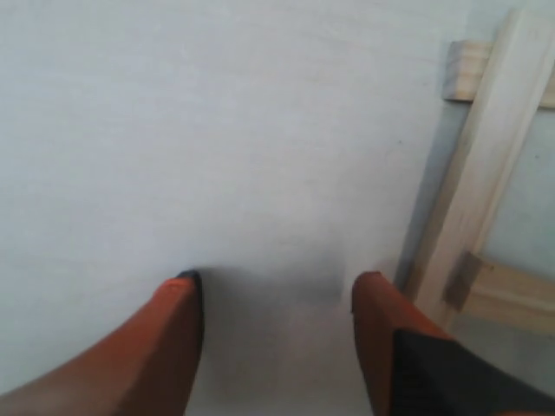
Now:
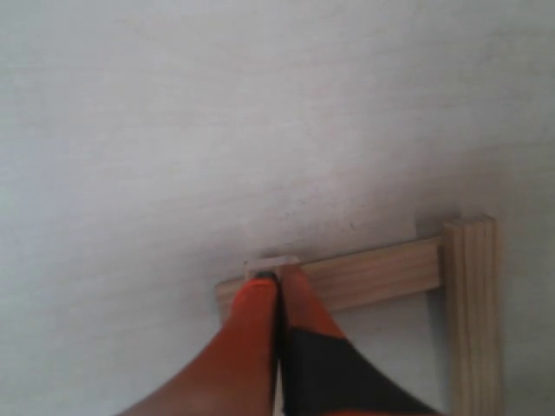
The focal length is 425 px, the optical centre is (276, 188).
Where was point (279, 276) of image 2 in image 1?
on the gripper
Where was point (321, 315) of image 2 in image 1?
on the gripper
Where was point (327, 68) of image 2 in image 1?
out of view
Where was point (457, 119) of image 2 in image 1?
out of view
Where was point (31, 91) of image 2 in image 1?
out of view
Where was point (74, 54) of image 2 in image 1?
out of view
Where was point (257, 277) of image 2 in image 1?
on the gripper
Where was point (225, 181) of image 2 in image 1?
out of view
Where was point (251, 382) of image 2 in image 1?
on the gripper
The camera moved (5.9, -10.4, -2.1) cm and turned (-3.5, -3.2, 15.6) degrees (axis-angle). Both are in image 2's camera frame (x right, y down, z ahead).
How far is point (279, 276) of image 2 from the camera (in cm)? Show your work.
Same point in image 1: it moves with the camera, so can't triangulate
Estimated depth: about 11.2 cm
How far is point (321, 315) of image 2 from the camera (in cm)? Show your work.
Same point in image 1: it moves with the camera, so can't triangulate
Estimated depth: about 9.2 cm
